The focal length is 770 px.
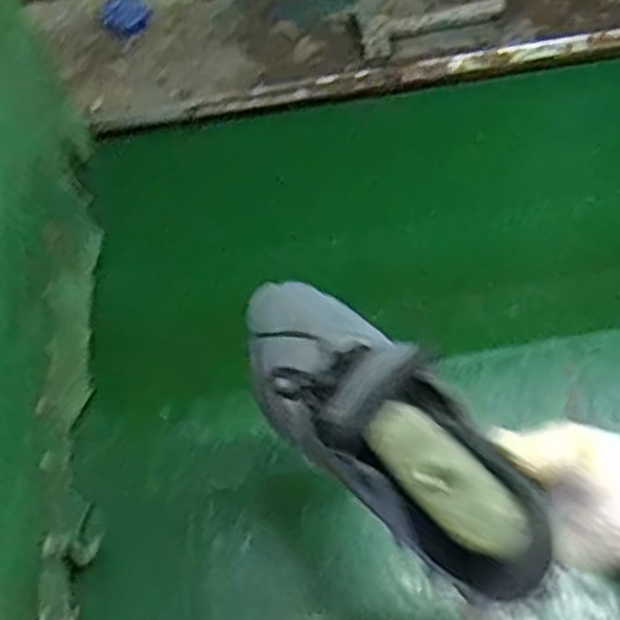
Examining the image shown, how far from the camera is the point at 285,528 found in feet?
2.490

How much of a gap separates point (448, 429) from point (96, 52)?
84.5 centimetres

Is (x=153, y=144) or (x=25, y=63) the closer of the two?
(x=25, y=63)

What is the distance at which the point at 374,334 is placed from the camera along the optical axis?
0.570 metres

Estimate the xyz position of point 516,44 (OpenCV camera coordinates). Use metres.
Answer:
(0.273, -0.350, 1.009)

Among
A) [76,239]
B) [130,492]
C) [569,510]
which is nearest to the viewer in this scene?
[569,510]

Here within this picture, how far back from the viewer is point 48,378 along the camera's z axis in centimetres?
75.7

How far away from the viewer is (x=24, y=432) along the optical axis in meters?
0.689

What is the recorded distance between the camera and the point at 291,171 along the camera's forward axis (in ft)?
3.285

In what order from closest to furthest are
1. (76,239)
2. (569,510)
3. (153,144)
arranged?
1. (569,510)
2. (76,239)
3. (153,144)

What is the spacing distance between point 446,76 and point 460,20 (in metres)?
0.087

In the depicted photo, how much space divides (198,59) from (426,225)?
1.326 ft

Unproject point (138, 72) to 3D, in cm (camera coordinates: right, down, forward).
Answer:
(-23.7, -32.8, 107.2)

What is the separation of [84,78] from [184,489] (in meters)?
0.588

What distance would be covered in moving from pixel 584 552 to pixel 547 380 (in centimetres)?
35.1

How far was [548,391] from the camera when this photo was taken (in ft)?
2.708

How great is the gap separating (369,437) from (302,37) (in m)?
0.760

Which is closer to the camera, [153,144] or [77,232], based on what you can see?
[77,232]

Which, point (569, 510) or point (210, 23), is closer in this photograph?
point (569, 510)

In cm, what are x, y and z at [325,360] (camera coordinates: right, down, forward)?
(1.0, 3.2, 48.5)

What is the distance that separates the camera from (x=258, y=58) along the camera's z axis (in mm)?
1061

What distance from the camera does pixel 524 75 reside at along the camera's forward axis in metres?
1.051

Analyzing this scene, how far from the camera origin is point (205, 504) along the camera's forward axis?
0.787m
